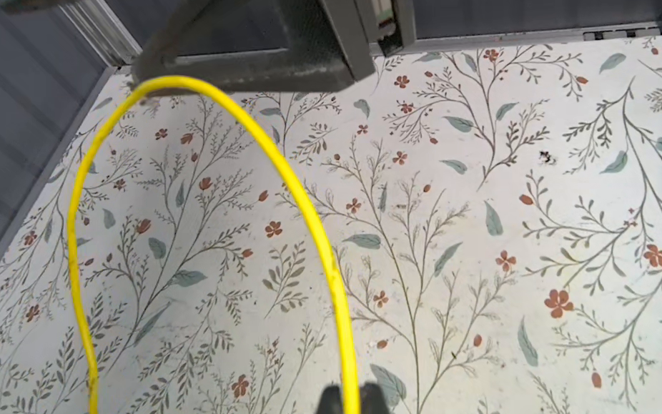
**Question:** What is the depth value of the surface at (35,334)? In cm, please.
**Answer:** 49.4cm.

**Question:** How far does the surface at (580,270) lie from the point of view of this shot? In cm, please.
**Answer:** 36.2cm.

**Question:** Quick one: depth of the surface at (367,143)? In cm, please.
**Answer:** 47.9cm.

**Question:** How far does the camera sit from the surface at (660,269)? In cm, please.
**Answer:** 34.5cm.

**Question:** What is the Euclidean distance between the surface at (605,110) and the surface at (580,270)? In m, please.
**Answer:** 0.147m.

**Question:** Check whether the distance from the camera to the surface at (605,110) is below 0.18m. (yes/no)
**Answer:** No.

